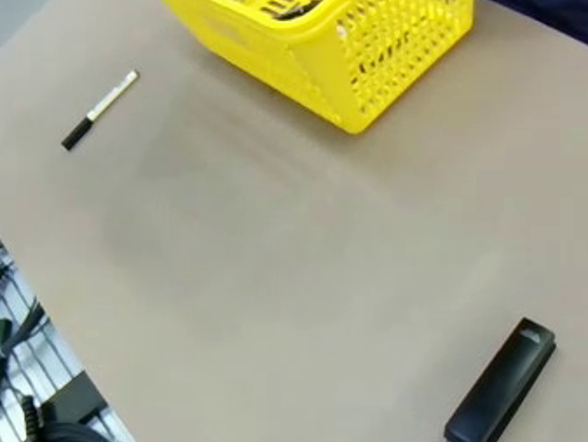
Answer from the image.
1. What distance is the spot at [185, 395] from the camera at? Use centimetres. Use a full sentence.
From the viewpoint of this photo, the spot at [185, 395] is 60.6cm away.
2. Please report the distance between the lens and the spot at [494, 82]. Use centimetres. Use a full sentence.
The depth of the spot at [494, 82] is 60.5cm.
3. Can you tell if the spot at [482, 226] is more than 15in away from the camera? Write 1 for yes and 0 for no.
1
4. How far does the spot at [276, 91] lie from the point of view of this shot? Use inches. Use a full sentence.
The estimated depth of the spot at [276, 91] from the camera is 29.2in.
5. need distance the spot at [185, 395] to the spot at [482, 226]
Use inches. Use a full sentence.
The segment joining the spot at [185, 395] and the spot at [482, 226] has a length of 12.9in.
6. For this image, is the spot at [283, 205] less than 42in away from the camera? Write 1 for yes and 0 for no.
1
